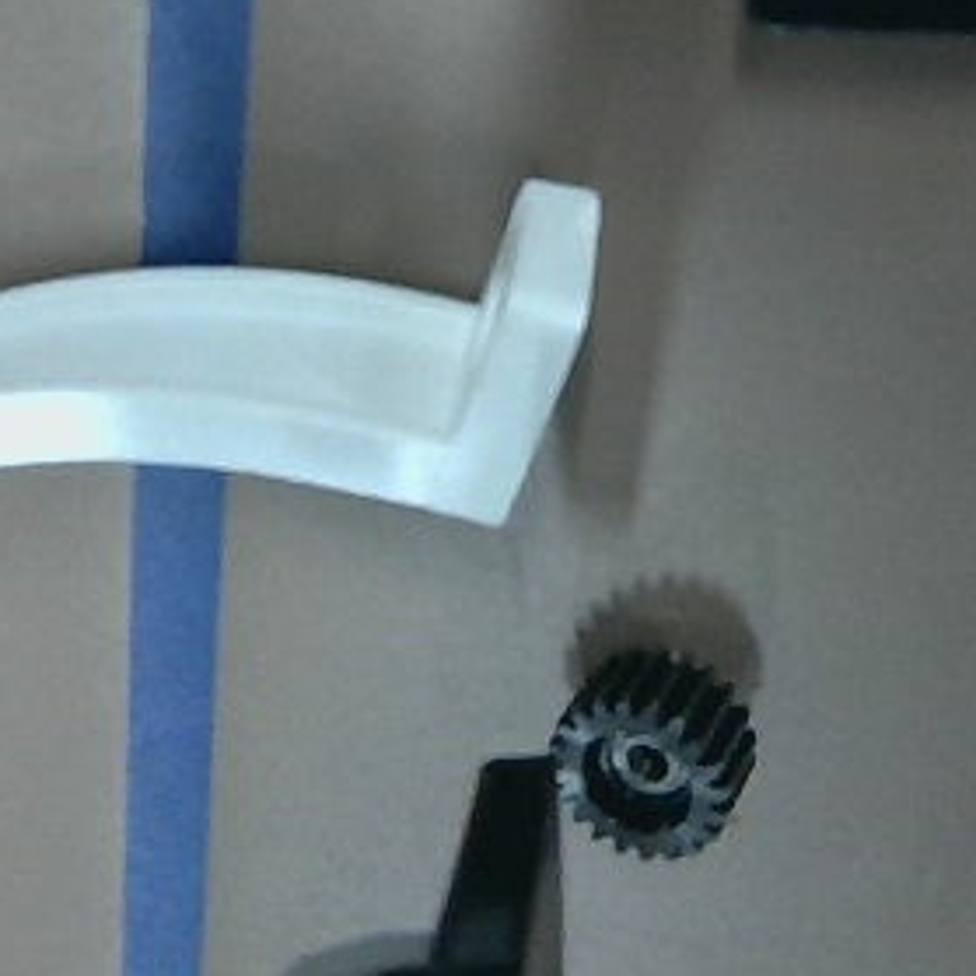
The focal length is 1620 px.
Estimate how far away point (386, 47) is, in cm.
15.8
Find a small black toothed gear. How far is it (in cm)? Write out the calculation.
Location: (652, 746)
Edges: (609, 840), (696, 665)
Size in the image = sqrt((696 - 609)^2 + (840 - 665)^2) = 195 px
True size ≈ 2.3 cm
Depth = focal length * true size / size in the image = 1620 * 2.3 / 195 = 19.1 cm
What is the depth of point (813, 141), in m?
0.163
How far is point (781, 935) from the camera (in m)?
0.208
